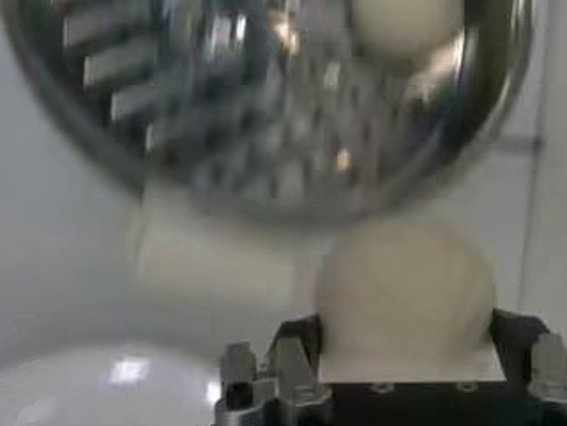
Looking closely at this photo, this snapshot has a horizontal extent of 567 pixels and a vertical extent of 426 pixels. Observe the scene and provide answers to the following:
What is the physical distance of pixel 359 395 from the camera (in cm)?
15.9

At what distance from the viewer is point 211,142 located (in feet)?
1.152

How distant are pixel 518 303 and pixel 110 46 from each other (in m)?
0.448

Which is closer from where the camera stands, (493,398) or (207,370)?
(493,398)

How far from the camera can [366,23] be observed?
370mm

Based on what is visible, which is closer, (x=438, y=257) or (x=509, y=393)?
(x=509, y=393)

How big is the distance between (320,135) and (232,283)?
0.383ft

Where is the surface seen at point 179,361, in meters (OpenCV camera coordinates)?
(-0.078, 0.114, 0.472)

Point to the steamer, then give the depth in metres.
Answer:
(257, 20), 0.359 metres

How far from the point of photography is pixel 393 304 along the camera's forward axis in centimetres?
22.5

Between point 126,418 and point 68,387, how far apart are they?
48 mm

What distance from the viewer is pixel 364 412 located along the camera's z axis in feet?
0.496

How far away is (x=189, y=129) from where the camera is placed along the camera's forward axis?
0.348 m

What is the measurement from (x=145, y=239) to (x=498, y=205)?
399 mm

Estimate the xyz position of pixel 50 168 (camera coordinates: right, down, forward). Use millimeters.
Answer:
(-172, -34, 471)

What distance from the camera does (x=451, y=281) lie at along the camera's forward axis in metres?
0.225

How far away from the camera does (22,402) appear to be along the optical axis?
0.445 metres

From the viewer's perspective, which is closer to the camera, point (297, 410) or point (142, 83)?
point (297, 410)
